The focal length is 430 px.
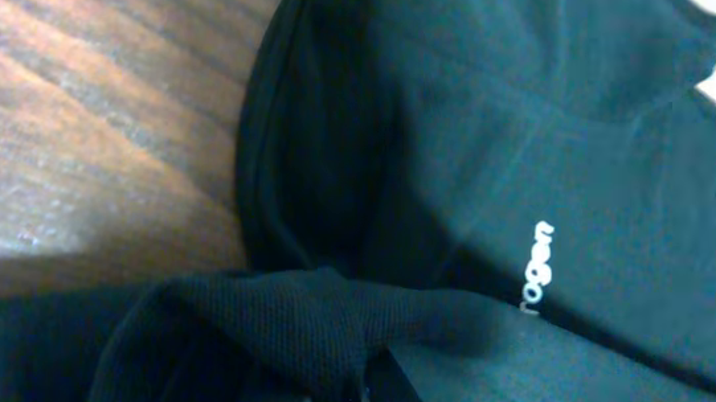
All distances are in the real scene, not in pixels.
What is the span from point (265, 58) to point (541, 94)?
11.6 cm

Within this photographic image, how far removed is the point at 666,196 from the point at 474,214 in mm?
124

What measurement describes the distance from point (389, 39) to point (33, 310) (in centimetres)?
13.3

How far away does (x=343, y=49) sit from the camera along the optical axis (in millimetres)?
145

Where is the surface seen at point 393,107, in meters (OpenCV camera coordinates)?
(0.012, -0.033, 0.150)

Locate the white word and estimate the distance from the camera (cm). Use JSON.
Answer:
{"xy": [536, 271], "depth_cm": 17.7}

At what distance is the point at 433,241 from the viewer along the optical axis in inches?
5.99

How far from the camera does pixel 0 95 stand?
0.102 metres

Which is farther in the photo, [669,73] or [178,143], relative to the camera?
[669,73]

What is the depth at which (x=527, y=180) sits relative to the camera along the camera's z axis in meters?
0.178

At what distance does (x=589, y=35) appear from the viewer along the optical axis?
199 mm

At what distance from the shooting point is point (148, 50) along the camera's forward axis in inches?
4.65

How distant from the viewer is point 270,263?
0.129 meters

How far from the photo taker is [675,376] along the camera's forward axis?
213 millimetres

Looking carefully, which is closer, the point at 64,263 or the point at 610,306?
the point at 64,263

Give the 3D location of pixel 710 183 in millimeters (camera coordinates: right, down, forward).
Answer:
(188, -10, 236)

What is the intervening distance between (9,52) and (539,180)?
0.183 metres
